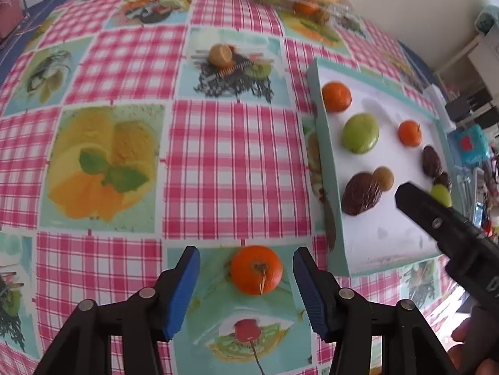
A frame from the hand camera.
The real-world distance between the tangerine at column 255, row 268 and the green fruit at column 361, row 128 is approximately 16.0 centimeters.
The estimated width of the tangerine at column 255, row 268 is 3.5 centimeters.
